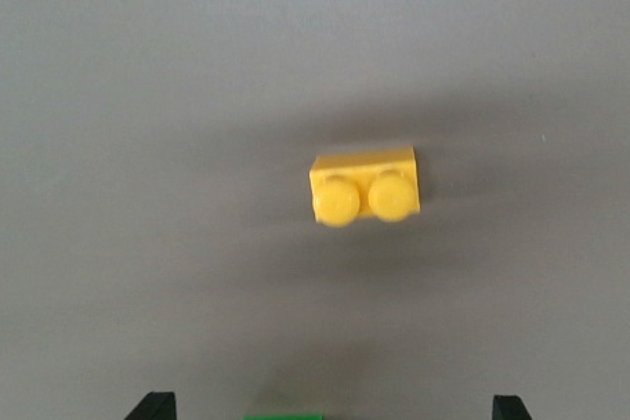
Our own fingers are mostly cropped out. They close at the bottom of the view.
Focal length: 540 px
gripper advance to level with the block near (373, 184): 14.6 cm
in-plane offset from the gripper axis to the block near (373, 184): right: 1.2 cm, up: 6.1 cm
